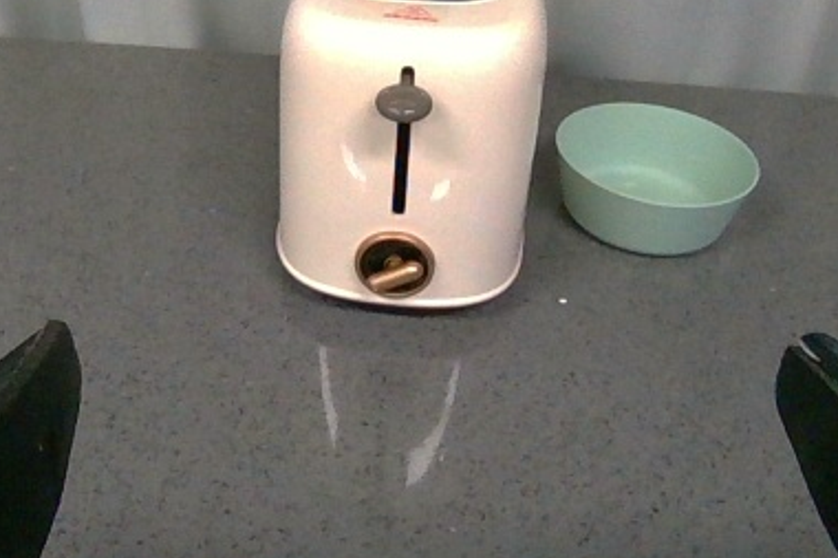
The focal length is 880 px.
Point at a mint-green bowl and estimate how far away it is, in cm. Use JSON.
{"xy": [656, 177], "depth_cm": 58.2}
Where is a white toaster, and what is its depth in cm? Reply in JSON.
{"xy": [411, 93], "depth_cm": 37.1}
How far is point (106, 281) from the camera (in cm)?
48.4
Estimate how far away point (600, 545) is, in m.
0.347
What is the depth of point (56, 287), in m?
0.480
